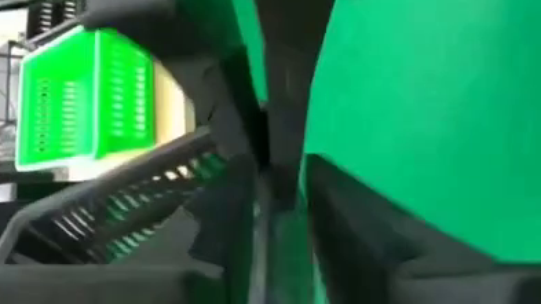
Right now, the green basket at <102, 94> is 26.1 centimetres from the gripper tips.
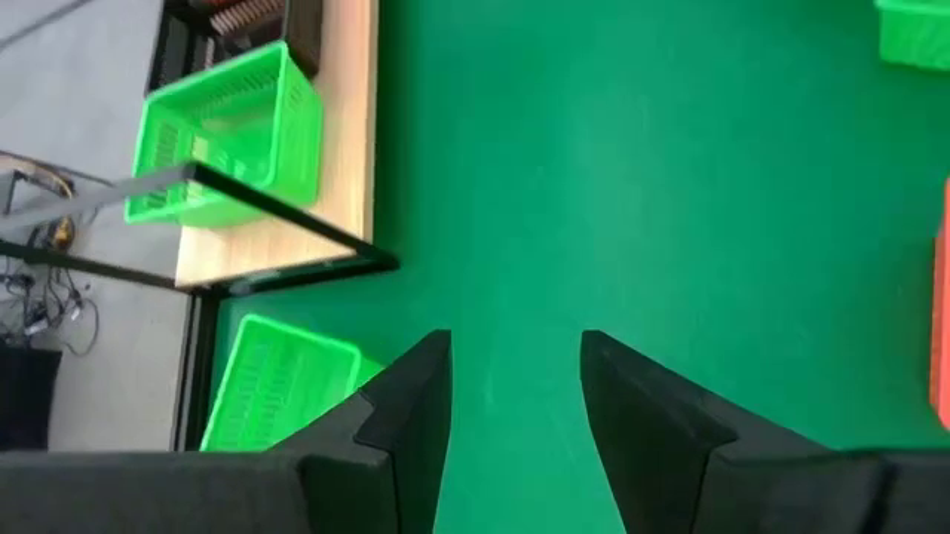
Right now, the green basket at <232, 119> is 39.3 centimetres from the gripper tips.
